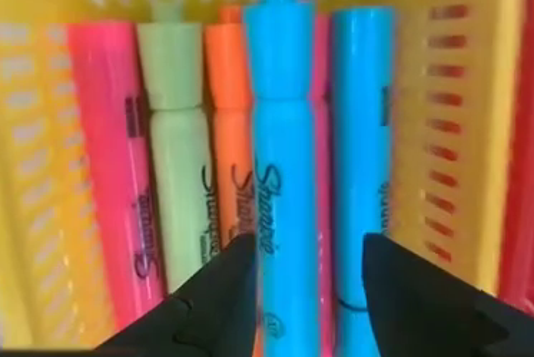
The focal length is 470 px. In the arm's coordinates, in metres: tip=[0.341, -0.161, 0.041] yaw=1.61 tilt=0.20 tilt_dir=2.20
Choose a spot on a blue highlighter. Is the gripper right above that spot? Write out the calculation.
Blue highlighter: at (278, 181)
Where the gripper would land: (292, 220)
Gap right in the picture ≈ -0.005 m
Gap up in the picture ≈ 0.011 m
Picture right, in the arm's axes = (cos(yaw), sin(yaw)) = (cos(1.61), sin(1.61)) = (-0.039, 0.999)
Picture up, in the arm's axes = (-sin(yaw), cos(yaw)) = (-0.999, -0.039)
Move = gap right × picture right + gap up × picture up = -0.005 × (-0.039, 0.999) + 0.011 × (-0.999, -0.039) = (-0.011, -0.005) m
New position = tip + move = (0.341, -0.161) + (-0.011, -0.005) = (0.330, -0.166) m
Distance to move = √((-0.011)² + (-0.005)²) = 0.012 m
Lined up (within 0.02 m)? 0.012 < 0.02, so yes
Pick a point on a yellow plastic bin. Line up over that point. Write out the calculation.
Yellow plastic bin: at (6, 79)
Where the gripper would land: (292, 220)
Gap right in the picture ≈ -0.063 m
Gap up in the picture ≈ 0.040 m
Picture right, in the arm's axes = (cos(yaw), sin(yaw)) = (cos(1.61), sin(1.61)) = (-0.039, 0.999)
Picture up, in the arm's axes = (-sin(yaw), cos(yaw)) = (-0.999, -0.039)
Move = gap right × picture right + gap up × picture up = -0.063 × (-0.039, 0.999) + 0.040 × (-0.999, -0.039) = (-0.038, -0.064) m
New position = tip + move = (0.341, -0.161) + (-0.038, -0.064) = (0.303, -0.225) m
Distance to move = √((-0.038)² + (-0.064)²) = 0.074 m
Lined up before moving (within 0.02 m)? 0.074 ≥ 0.02, so no
